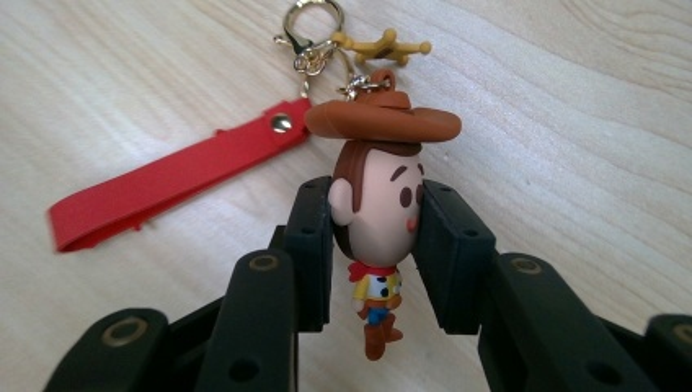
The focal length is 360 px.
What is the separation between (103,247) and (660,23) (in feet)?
0.77

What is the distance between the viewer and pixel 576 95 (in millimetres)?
136

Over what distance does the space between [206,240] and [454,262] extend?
10.2cm

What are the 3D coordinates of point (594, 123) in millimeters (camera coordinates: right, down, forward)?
(97, -29, 137)

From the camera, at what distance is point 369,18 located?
13.7 centimetres

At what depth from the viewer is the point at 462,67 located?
137mm

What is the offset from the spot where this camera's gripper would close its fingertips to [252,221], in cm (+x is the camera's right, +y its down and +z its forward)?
(-4.6, 0.1, 2.8)

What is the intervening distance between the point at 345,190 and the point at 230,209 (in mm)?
67

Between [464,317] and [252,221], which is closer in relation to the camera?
[464,317]

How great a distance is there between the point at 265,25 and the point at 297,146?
0.161 ft

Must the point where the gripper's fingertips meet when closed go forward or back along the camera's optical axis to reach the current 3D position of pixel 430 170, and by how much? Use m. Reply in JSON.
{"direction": "forward", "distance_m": 0.026}

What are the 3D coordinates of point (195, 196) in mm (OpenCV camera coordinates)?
(-60, 0, 141)

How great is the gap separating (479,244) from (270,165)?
3.54 inches

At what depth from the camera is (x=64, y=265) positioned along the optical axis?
0.14m

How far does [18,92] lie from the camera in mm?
142

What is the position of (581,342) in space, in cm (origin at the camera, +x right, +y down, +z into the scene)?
(3.6, 2.2, 5.3)

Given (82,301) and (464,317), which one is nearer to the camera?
(464,317)

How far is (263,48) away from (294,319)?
11.5 cm

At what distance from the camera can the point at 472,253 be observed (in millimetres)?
76

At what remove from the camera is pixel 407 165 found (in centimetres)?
9.2

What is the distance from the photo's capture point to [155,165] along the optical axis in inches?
5.18

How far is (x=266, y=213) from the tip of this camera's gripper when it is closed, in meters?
0.05

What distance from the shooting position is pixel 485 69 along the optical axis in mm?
137

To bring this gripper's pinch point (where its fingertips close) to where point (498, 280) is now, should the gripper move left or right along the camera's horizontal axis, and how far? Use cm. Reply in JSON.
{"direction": "right", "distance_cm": 2.2}
